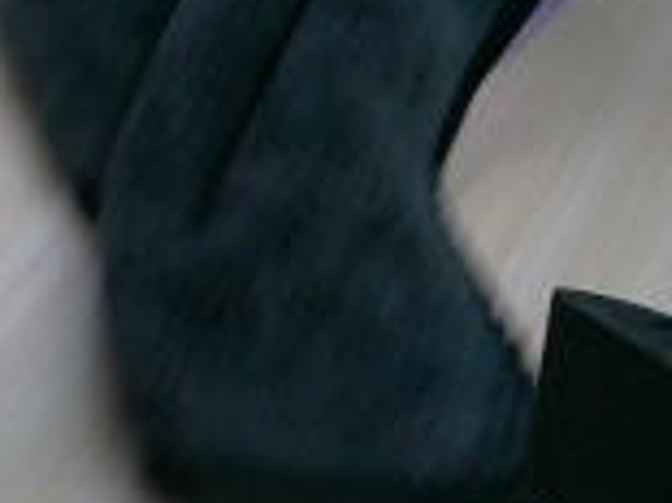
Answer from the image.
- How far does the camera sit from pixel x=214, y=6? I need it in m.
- 0.190 meters
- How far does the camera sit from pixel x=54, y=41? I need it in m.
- 0.206 meters
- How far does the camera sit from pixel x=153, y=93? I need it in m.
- 0.186 meters
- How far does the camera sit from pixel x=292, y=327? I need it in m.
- 0.171 meters
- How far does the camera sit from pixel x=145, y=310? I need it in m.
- 0.168 meters
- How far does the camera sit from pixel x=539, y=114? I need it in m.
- 0.257 meters
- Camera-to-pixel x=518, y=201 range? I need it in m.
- 0.232 meters
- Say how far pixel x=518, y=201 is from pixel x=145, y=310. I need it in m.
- 0.101 meters
